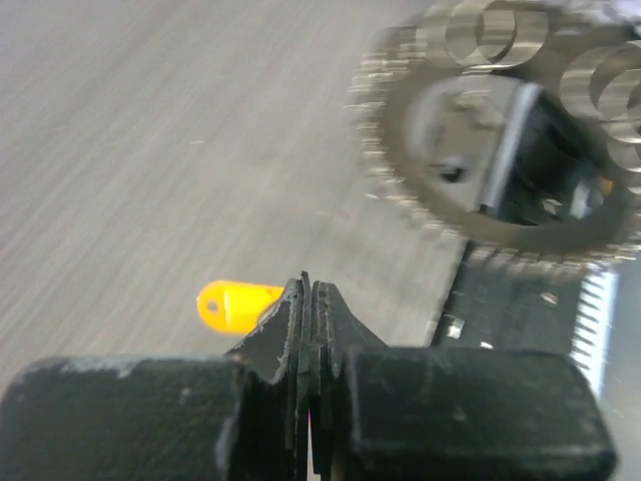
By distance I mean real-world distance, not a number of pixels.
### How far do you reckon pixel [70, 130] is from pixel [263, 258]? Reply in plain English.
Somewhere around 0.266 meters.

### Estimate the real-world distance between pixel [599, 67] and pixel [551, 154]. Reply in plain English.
Straight line: 0.256 meters.

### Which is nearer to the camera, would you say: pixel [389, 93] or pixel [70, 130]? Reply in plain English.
Should be pixel [389, 93].

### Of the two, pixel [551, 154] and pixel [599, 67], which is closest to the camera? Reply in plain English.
It looks like pixel [599, 67] is nearer.

